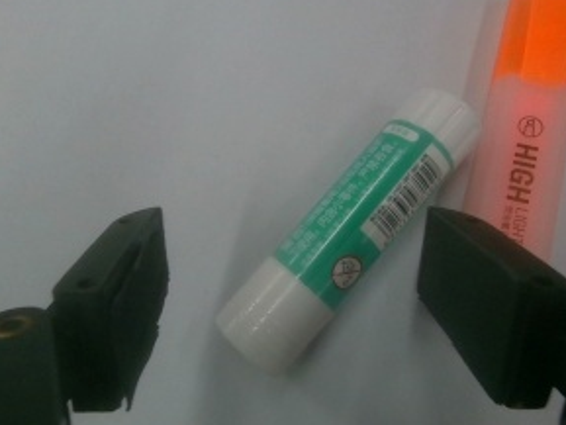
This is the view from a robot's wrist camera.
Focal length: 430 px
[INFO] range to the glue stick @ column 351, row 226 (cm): 12.1
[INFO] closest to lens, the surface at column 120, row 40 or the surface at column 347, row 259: surface at column 347, row 259
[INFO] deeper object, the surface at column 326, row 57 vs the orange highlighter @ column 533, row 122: surface at column 326, row 57
